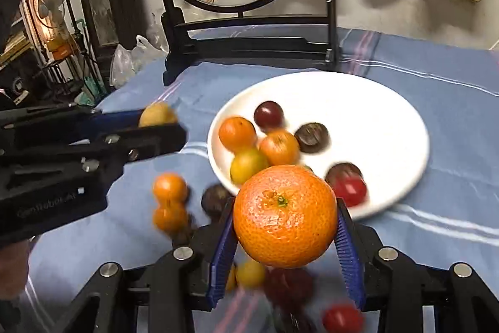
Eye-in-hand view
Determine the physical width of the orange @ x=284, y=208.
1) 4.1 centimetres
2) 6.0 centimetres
1
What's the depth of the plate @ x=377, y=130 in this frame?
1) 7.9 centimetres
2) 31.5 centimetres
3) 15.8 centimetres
2
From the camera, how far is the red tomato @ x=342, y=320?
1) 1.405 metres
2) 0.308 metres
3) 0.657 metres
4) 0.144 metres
4
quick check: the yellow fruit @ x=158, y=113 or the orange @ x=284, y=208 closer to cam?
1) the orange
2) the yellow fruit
1
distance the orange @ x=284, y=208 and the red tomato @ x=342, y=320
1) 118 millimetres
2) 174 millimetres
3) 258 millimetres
1
